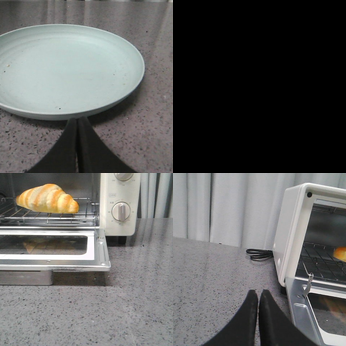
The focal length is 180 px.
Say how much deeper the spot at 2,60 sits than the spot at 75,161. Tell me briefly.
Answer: Just about 16.6 centimeters.
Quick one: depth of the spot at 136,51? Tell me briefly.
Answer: I'd estimate 23.8 centimeters.
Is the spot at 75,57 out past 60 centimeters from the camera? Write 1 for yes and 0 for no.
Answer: 0
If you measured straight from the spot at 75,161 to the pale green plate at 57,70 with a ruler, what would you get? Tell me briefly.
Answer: roughly 17.2 centimeters
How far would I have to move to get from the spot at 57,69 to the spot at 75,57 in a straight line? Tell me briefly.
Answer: Approximately 4.1 centimeters.
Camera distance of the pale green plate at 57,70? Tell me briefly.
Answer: Maybe 23.0 centimeters.
